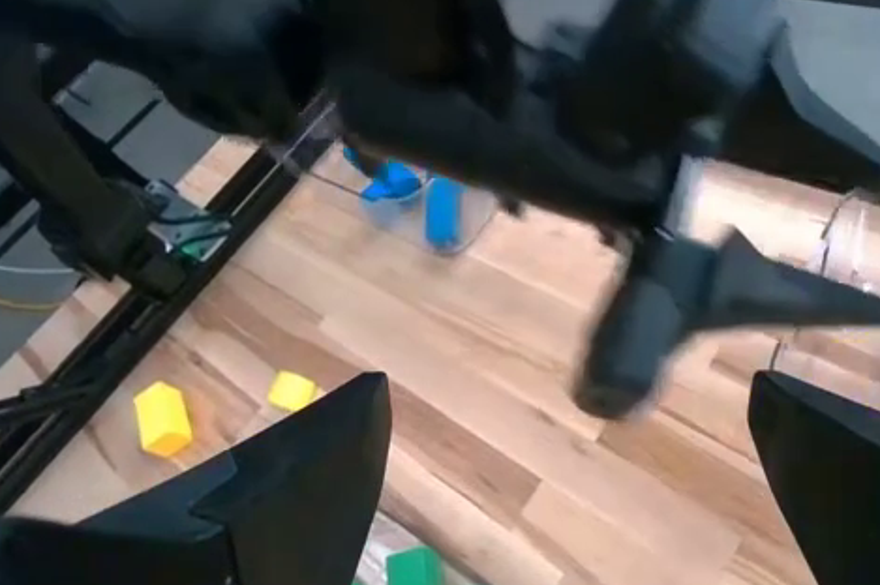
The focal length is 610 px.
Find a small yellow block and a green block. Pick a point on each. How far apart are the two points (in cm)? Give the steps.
Small yellow block: at (164, 428), depth ≈ 55.6 cm
Green block: at (415, 565), depth ≈ 43.0 cm
Difference across the image ≈ 26.2 cm
Depth difference = 55.6 - 43.0 = 12.6 cm
Straight-line distance = √(difference across the image² + depth difference²) = √(26.2² + 12.6²) = 29.1 cm
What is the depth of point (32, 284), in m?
2.370
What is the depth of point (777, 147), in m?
0.240
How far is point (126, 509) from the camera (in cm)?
6.2
